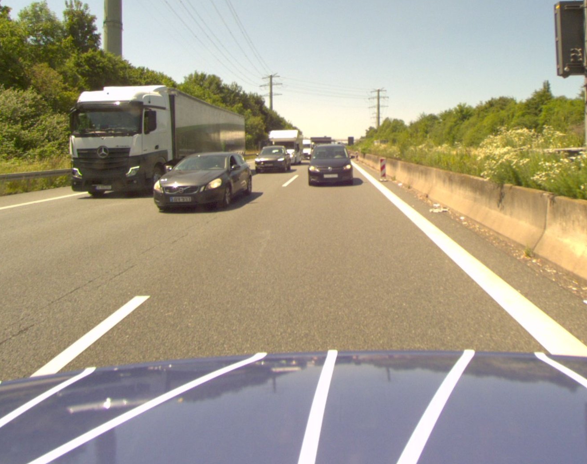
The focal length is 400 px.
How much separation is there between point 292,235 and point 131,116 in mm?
10600

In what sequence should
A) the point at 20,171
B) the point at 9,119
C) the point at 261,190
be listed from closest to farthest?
1. the point at 261,190
2. the point at 20,171
3. the point at 9,119

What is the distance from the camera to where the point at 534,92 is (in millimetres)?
52403

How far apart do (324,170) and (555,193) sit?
1070cm

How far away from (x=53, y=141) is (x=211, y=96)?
4460 centimetres

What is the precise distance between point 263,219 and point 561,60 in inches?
261

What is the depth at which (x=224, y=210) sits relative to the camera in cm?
1065

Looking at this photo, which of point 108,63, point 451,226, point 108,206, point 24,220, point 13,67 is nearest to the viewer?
point 451,226

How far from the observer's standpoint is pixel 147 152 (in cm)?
1406

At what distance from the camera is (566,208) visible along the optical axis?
4.75m

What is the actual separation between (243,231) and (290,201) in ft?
14.5

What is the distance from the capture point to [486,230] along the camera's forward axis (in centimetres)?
678

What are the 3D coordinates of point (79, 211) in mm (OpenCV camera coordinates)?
(-5899, -677, 12115)

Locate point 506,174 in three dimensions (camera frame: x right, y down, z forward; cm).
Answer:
(347, -91, 616)

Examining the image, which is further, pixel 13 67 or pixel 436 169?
pixel 13 67

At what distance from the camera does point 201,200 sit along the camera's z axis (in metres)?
10.0

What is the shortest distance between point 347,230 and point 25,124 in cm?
2427

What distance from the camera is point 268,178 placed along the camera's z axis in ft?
68.7

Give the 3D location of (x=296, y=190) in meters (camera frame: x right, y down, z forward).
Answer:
(0.17, -1.62, 15.37)

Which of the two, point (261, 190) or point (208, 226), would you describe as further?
point (261, 190)

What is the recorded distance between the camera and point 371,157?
2979 cm

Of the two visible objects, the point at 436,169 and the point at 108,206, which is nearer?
the point at 436,169

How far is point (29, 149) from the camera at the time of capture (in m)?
23.2
